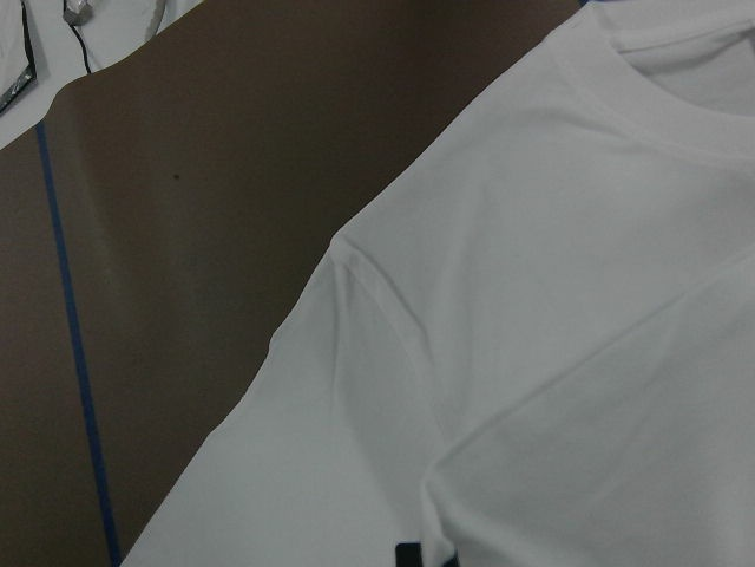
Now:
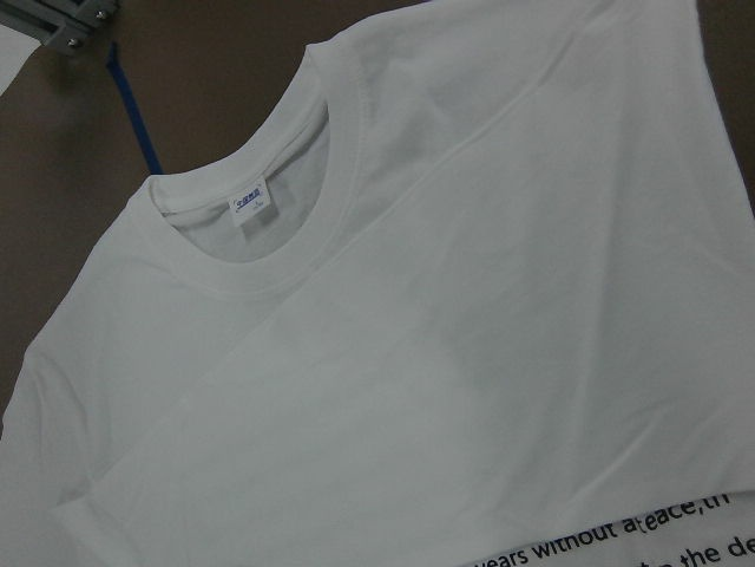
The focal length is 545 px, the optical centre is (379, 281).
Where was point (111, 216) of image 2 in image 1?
[502, 61]
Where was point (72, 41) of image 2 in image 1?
out of view
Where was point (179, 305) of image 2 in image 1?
[633, 176]
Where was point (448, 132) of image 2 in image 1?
out of view
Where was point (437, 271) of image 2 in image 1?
out of view
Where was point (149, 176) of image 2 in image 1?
[588, 2]
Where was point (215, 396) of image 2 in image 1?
[701, 307]
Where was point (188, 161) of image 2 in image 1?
out of view
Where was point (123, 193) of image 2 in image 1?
[528, 29]
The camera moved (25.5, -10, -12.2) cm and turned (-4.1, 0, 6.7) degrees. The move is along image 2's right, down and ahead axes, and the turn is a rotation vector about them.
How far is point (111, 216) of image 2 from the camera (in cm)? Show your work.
Same point in image 1: (502, 61)
Lens distortion: small
With the camera's turn undone = (502, 61) rotated by (4.1, 0, -6.7) degrees = (476, 1)
Disparity in x = 476 - 111 = 365 px
Pixels from centre = 476 - 379 = 97 px
Depth = (focal length * move right - pixels from centre * move ahead) / disparity = (545 * 25.5 - 97 * (-12.2)) / 365 = (13897.5 - (-1183.4)) / 365 = 15080.9 / 365 = 41.3 cm
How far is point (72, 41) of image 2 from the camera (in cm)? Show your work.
Same point in image 1: out of view, so can't triangulate
Estimated depth: about 41.1 cm
